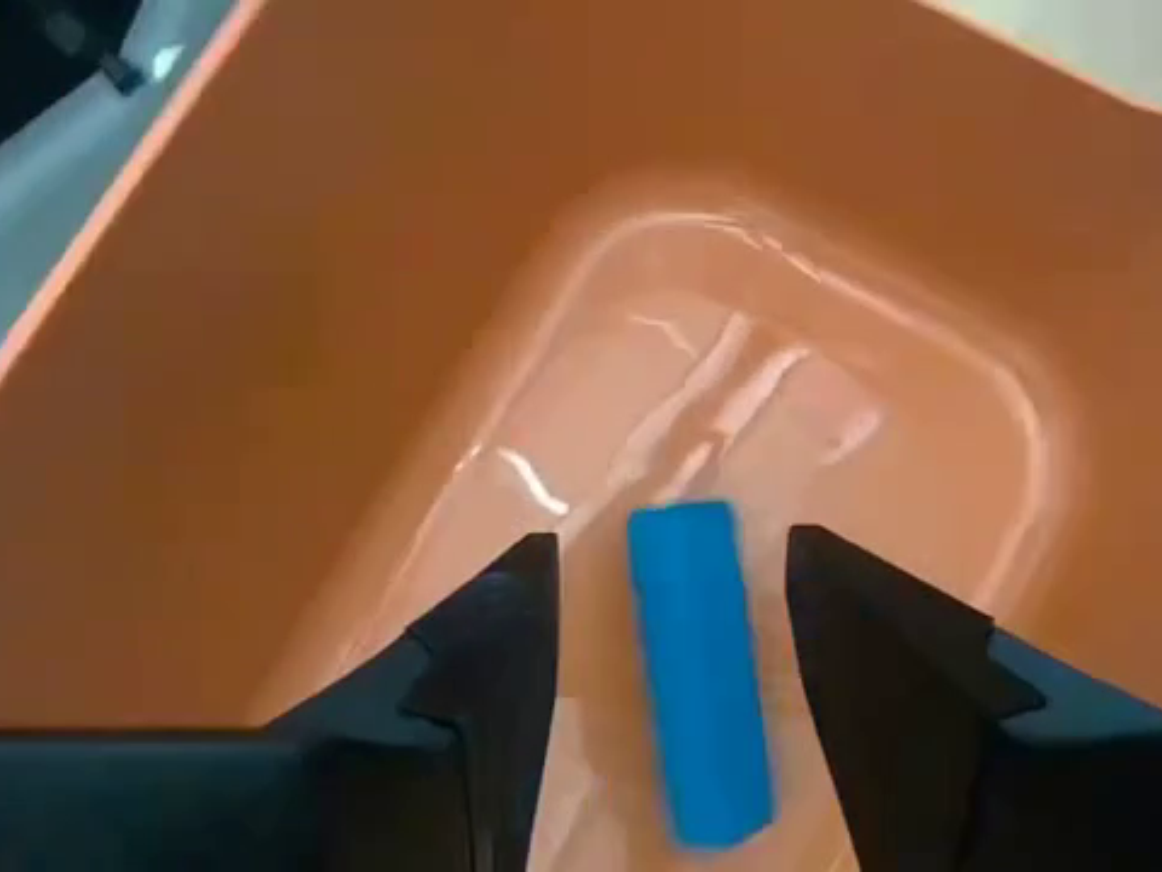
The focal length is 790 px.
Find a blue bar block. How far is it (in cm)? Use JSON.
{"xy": [688, 577], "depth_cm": 16.7}
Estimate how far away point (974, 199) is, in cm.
17.2
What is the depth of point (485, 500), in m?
0.203
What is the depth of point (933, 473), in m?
0.202
